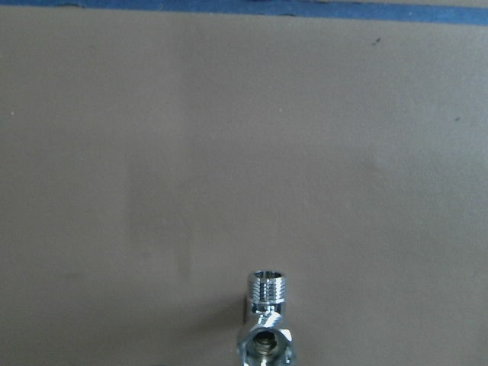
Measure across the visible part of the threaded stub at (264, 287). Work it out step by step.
Real span ≈ 1.8 cm
Edge pixels: (248, 287), (285, 287)
Apparent span = 285 − 248 = 37 px
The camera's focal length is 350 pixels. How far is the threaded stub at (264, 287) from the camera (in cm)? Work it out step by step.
Distance from the camera = focal length × real span ÷ apparent span = 350 × 1.8 ÷ 37 = 17.0 cm
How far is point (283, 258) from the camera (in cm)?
20.9
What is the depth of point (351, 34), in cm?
20.3
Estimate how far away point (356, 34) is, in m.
0.203
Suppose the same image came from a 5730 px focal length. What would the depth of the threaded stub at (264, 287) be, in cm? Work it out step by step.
Distance from the camera = focal length × real span ÷ apparent span = 5730 × 1.8 ÷ 37 = 278.8 cm
